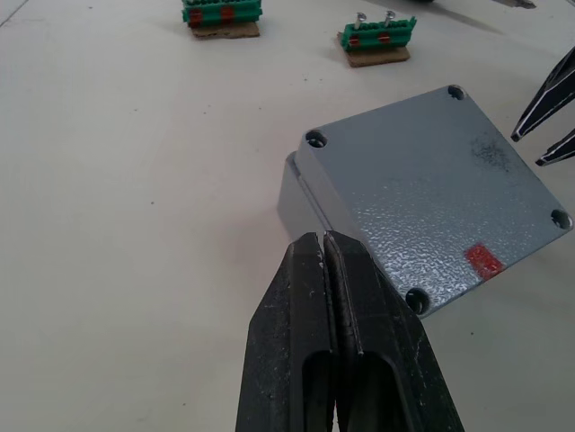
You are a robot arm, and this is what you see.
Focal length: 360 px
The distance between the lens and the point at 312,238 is 99 millimeters.
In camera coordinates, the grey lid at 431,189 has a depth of 116 millimeters.
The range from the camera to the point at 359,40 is 214 millimeters.
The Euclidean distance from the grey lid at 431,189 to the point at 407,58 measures 147 millimeters.
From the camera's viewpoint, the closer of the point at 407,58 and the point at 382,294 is the point at 382,294.
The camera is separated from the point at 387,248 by 104 millimeters.
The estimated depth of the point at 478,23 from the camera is 254 millimeters.
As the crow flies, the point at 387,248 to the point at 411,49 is 184 millimeters.
